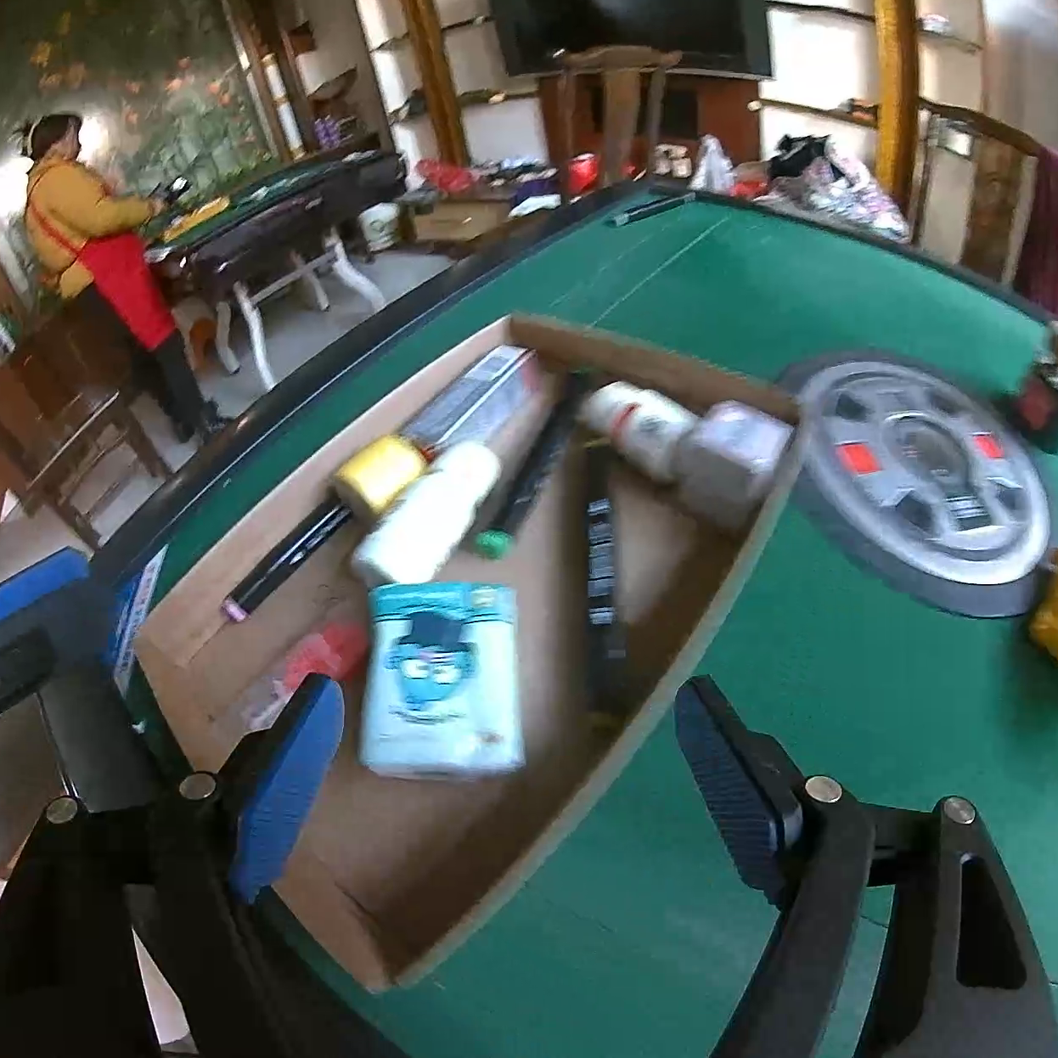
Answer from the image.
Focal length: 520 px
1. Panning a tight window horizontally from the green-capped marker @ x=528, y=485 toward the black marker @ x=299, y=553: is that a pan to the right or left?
Left.
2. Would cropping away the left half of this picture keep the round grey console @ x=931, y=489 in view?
Yes.
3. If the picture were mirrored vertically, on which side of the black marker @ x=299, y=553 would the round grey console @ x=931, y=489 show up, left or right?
Right.
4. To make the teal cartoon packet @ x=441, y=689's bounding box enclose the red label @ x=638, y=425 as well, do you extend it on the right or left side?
Right.
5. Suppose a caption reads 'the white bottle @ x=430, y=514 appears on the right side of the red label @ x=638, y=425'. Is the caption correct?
No.
